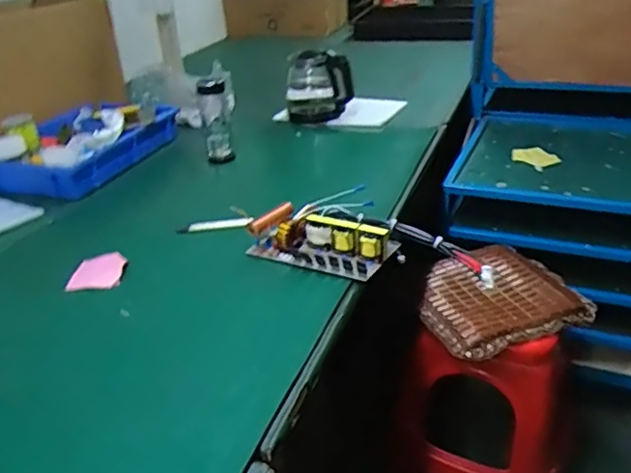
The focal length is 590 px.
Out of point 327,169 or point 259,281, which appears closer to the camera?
point 259,281

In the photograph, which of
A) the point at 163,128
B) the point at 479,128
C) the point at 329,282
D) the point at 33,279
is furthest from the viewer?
the point at 479,128

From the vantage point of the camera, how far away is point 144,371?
919 millimetres

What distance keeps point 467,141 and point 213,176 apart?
775 mm

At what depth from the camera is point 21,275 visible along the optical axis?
0.975 meters

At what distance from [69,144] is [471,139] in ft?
3.697

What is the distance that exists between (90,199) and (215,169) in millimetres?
303

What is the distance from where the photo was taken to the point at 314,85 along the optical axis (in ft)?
5.238

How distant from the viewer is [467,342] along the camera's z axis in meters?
1.119

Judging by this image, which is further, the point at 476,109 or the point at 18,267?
the point at 476,109

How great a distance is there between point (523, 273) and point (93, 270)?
90.0 cm

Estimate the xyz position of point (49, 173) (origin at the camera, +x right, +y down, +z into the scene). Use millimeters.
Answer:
(-557, -133, 1228)

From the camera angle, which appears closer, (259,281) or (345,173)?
(259,281)

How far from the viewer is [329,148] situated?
151.8cm

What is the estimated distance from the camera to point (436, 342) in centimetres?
117.4

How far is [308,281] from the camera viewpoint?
2.958 ft

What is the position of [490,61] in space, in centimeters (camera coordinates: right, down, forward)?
(53.7, -53.8, 179.8)

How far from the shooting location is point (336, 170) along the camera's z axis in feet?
4.930

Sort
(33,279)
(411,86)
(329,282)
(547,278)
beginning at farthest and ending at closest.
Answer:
1. (411,86)
2. (547,278)
3. (33,279)
4. (329,282)

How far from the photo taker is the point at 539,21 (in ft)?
5.486

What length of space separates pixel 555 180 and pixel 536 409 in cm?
61.0

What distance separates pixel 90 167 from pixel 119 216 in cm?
12.6

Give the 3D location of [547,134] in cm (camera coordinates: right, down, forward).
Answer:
(68.6, -30.1, 173.2)
